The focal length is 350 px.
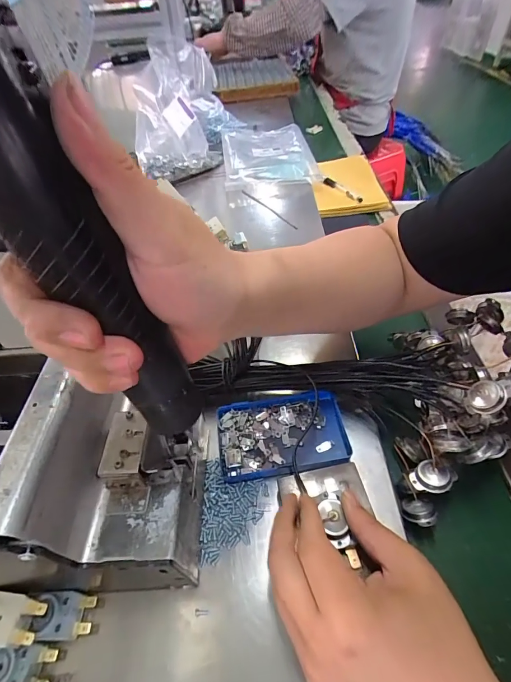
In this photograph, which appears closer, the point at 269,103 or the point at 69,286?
the point at 69,286

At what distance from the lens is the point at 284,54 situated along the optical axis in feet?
3.858

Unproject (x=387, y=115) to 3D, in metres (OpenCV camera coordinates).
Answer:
(0.517, -0.884, 1.377)

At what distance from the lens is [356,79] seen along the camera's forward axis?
49.83 inches

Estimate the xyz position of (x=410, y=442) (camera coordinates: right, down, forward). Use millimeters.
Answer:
(143, 93, 323)

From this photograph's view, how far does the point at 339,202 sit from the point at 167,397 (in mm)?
568

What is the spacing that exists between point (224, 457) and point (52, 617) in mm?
157

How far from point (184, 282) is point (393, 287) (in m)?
0.242

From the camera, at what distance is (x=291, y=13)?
1.113 m

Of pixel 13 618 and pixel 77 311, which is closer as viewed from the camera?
pixel 77 311

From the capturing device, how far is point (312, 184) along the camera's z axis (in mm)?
660

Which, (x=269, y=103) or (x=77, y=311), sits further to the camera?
(x=269, y=103)

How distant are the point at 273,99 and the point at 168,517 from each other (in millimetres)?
1275

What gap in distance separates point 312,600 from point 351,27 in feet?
4.996

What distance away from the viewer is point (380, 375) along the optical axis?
0.327 meters

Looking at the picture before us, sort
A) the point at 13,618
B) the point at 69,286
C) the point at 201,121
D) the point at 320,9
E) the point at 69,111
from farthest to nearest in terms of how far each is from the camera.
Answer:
the point at 320,9, the point at 201,121, the point at 13,618, the point at 69,286, the point at 69,111

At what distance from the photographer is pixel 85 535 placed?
0.211 m

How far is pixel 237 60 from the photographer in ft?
4.136

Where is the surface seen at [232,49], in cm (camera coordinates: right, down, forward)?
(-8.0, -102.6, 123.6)

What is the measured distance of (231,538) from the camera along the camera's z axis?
0.908 feet

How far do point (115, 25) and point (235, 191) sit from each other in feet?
1.702

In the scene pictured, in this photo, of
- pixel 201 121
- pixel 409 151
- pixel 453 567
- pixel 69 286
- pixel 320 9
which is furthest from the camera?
pixel 409 151

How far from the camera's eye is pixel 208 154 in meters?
0.772
